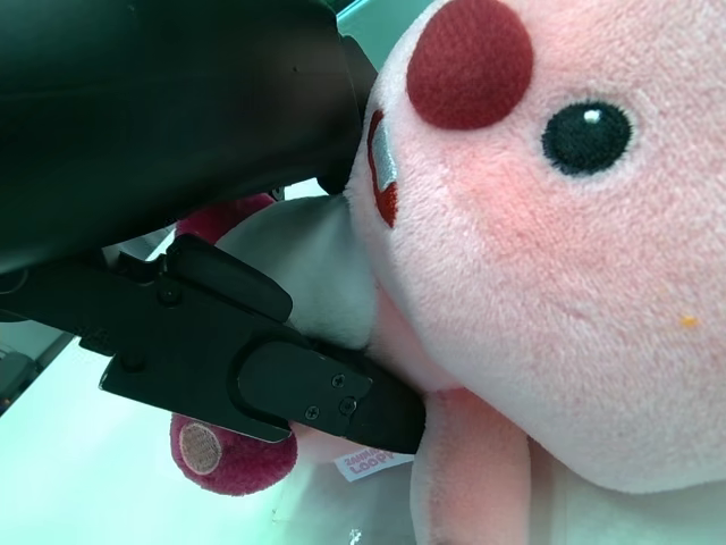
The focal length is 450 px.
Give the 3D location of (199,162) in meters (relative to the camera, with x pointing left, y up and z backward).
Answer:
(0.025, 0.016, -0.066)

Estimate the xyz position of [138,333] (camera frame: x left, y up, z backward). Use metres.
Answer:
(0.039, -0.010, -0.075)

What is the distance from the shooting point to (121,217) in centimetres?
6.3

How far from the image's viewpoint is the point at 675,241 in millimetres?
60

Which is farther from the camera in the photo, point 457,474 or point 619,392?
point 457,474

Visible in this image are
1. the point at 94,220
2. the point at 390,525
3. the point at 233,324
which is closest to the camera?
the point at 94,220

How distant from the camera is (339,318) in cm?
9.5

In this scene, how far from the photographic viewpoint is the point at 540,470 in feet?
0.35

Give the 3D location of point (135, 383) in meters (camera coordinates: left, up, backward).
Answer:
(0.040, -0.019, -0.076)

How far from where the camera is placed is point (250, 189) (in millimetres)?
76

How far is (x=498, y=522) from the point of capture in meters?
0.09

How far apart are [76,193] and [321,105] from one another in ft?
0.14

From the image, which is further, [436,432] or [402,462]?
[402,462]

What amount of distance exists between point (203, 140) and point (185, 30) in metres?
0.01

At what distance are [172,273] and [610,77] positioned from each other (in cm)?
7.5

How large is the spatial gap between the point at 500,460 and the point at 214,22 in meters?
0.10

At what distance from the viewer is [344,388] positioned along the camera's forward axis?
0.300 ft

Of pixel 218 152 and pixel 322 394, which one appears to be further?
pixel 322 394

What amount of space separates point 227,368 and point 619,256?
6.7cm

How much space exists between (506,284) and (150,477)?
0.647 feet

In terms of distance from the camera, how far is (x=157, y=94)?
6.0 centimetres

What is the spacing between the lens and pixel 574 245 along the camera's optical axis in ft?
0.21

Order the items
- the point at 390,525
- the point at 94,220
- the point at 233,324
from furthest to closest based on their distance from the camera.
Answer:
the point at 390,525
the point at 233,324
the point at 94,220
